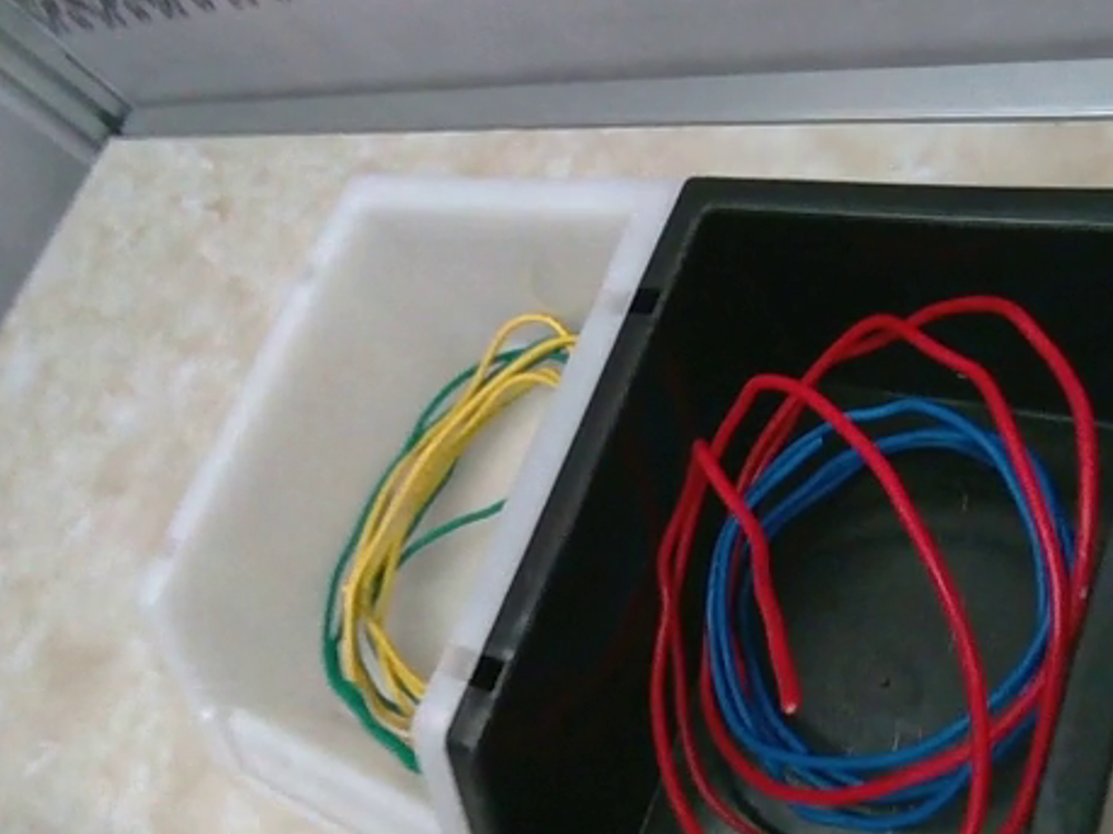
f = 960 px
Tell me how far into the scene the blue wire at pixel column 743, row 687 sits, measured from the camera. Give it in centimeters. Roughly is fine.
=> 23 cm
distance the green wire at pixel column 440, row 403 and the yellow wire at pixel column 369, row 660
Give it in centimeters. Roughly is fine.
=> 9 cm
